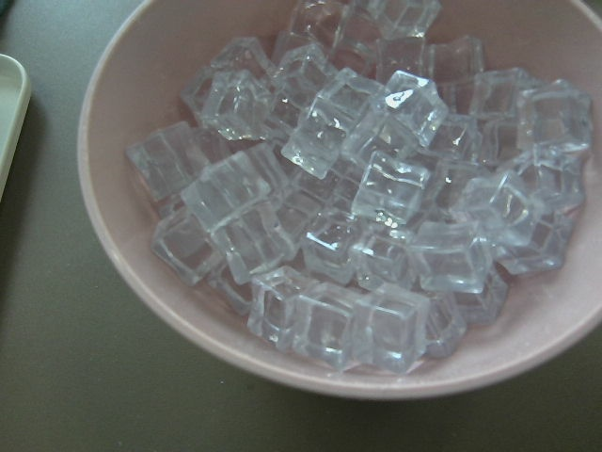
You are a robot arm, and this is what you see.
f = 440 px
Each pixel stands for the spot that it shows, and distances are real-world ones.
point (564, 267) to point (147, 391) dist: 0.191 m.
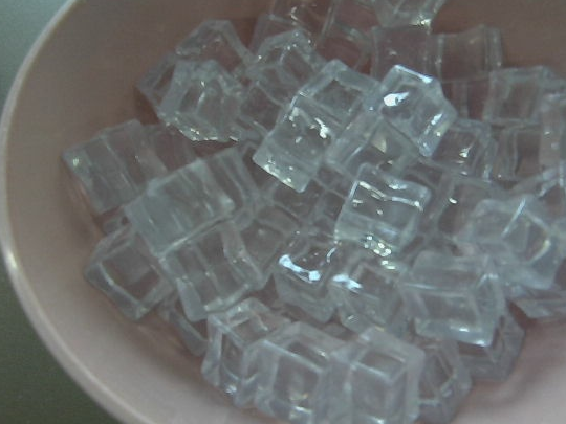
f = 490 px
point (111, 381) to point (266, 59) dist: 0.132 m.
